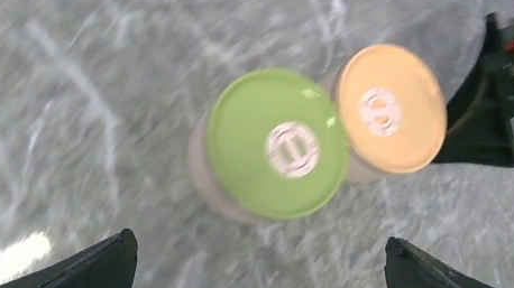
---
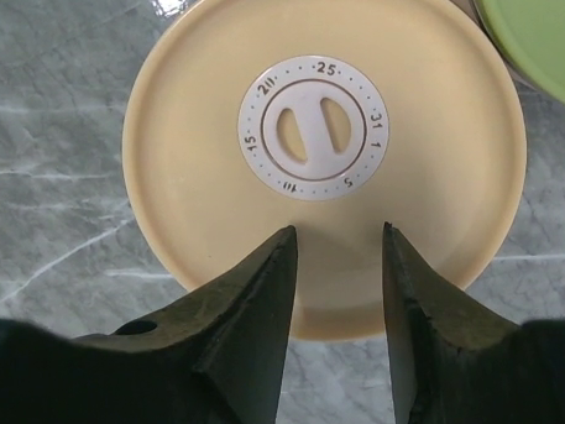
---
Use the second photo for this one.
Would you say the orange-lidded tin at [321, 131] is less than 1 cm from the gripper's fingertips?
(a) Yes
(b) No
(b)

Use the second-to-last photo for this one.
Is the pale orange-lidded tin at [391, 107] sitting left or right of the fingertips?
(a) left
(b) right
(b)

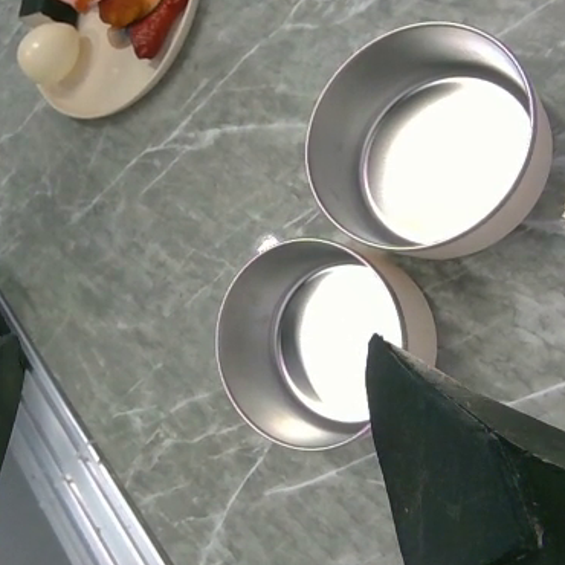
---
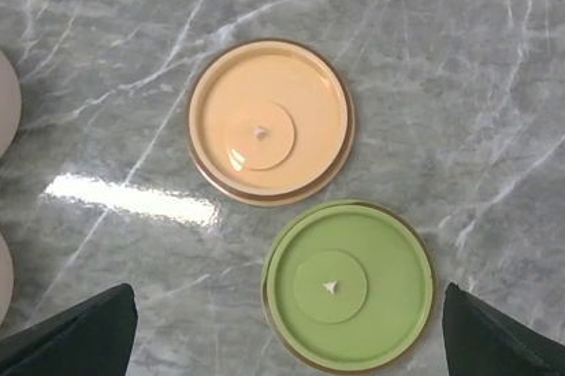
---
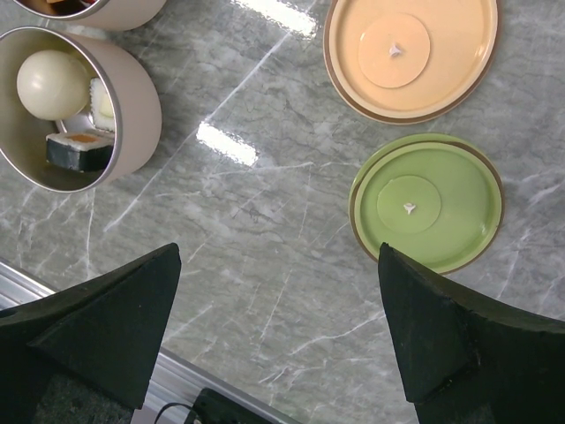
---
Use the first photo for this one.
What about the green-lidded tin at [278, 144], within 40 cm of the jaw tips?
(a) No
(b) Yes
(b)

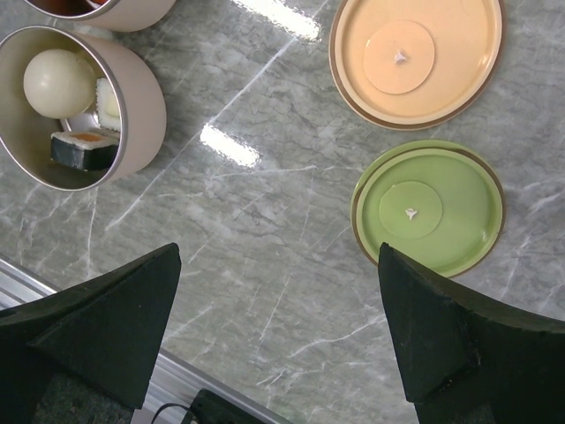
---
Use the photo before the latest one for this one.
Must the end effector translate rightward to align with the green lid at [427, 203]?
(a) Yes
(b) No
(a)

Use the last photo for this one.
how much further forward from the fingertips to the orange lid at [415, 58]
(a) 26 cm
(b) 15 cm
(b)

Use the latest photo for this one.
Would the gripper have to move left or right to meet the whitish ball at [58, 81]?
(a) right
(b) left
(b)

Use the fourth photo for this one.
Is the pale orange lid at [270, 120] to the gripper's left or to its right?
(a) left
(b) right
(a)

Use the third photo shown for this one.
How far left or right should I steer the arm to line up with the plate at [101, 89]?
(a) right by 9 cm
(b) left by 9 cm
(b)

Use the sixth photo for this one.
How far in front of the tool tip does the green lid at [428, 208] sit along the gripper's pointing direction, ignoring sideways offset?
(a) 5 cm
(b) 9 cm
(b)

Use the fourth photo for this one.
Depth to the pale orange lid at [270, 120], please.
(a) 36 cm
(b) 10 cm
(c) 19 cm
(a)

